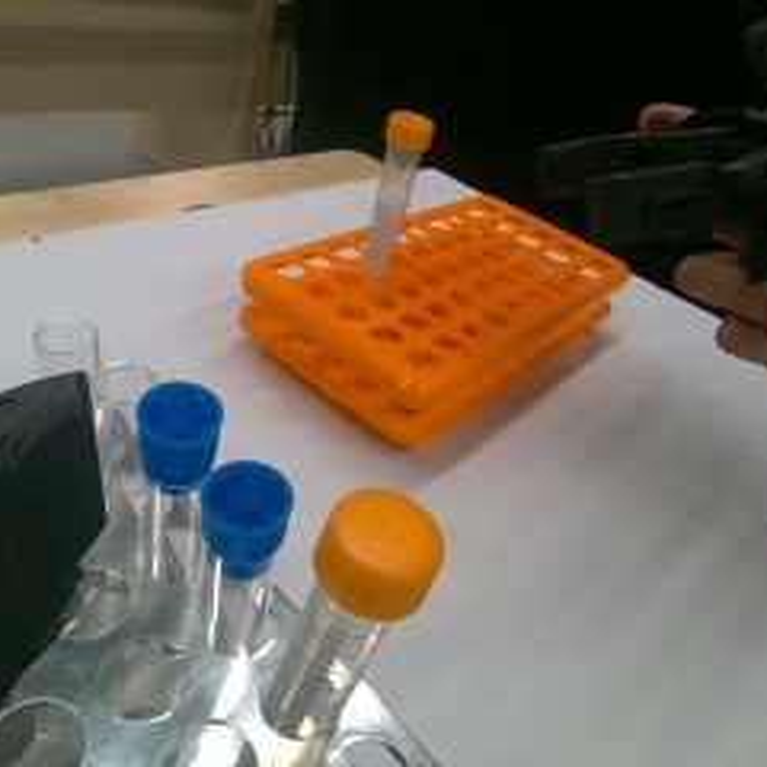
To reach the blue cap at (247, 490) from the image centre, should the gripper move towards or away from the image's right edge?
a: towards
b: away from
b
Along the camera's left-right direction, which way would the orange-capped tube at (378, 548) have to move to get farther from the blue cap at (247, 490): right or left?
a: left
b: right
b
